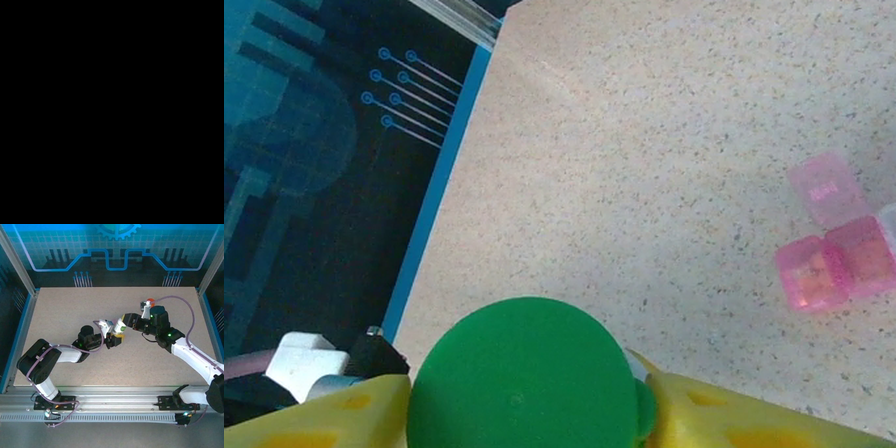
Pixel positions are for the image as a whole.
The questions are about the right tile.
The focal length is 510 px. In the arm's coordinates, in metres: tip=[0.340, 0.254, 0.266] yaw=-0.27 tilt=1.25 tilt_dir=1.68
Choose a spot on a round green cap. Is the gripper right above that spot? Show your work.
Round green cap: at (525, 409)
Spot straight below the gripper: (527, 401)
Offset right in the picture: about 0.009 m
Offset up in the picture: about -0.005 m
Picture right, in the arm's axes = (cos(yaw), sin(yaw)) = (cos(-0.27), sin(-0.27)) = (0.964, -0.267)
Picture up, in the arm's axes = (-sin(yaw), cos(yaw)) = (0.267, 0.964)
Move = offset right * picture right + offset up * picture up = 0.009 * (0.964, -0.267) + (-0.005) * (0.267, 0.964) = (0.007, -0.007) m
New position = tip + move = (0.340, 0.254) + (0.007, -0.007) = (0.347, 0.247) m
Distance to move = sqrt(0.007^2 + (-0.007)^2) = 0.010 m
Lined up (within 0.02 m)? 0.010 < 0.02, so yes
